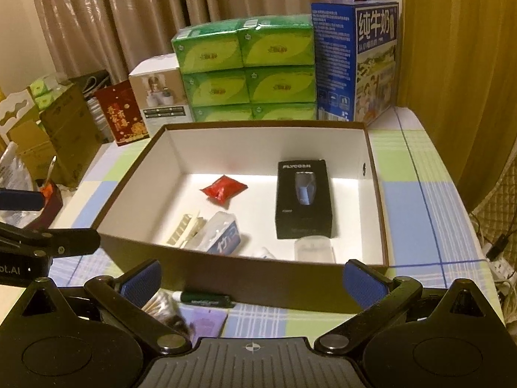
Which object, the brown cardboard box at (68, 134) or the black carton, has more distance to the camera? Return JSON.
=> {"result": "brown cardboard box"}
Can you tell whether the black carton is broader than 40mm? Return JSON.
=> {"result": true}
